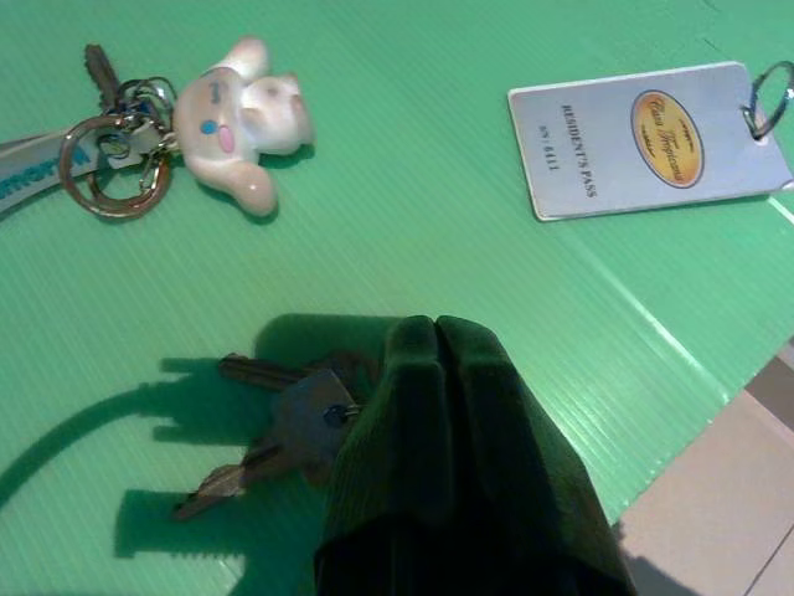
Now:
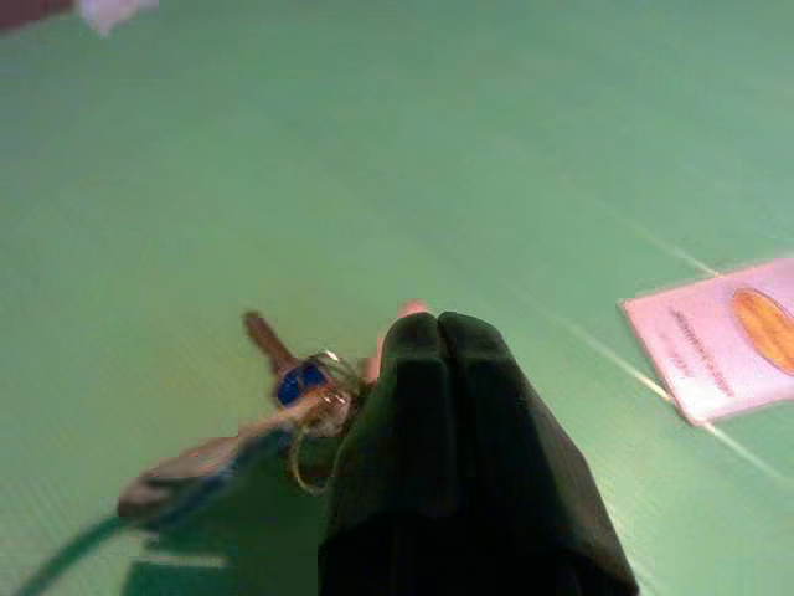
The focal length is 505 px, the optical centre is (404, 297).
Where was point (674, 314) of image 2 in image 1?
[563, 108]
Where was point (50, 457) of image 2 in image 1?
out of view
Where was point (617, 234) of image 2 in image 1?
[531, 18]
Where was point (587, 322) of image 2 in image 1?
[461, 104]
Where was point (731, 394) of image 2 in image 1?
[593, 194]
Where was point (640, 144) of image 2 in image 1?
out of view
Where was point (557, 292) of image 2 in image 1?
[438, 71]
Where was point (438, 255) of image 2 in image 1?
[317, 18]
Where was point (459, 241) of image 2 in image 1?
[346, 6]
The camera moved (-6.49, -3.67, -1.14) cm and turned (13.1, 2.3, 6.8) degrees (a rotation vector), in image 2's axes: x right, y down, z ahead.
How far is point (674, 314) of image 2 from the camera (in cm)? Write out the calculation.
Match in image 1: (563, 108)
Lens distortion: small
Corrected for the turn = (563, 108) rotated by (-13.1, -2.3, -6.8) degrees = (517, 218)
Parallax in x = 517 − 674 = -157 px
Pixels from centre = 517 − 404 = 113 px
Depth = (focal length × move right − pixels from centre × move ahead) ÷ parallax = (505 × (-6.49) − 113 × (-1.14)) ÷ (-157) = (-3277.45 − (-128.82)) ÷ (-157) = -3148.63 ÷ (-157) = 20.1 cm
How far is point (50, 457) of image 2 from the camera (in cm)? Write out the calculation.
Match in image 1: out of view, so can't triangulate
Estimated depth ≈ 17.5 cm
